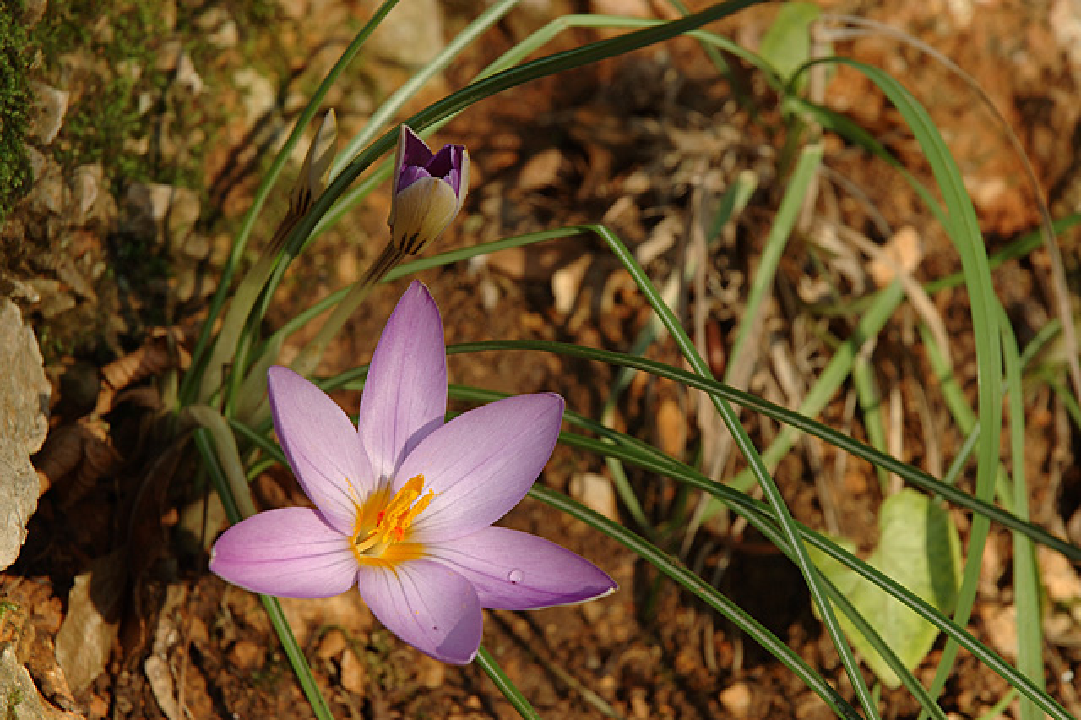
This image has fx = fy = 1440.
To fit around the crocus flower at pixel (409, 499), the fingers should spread 2 inches.
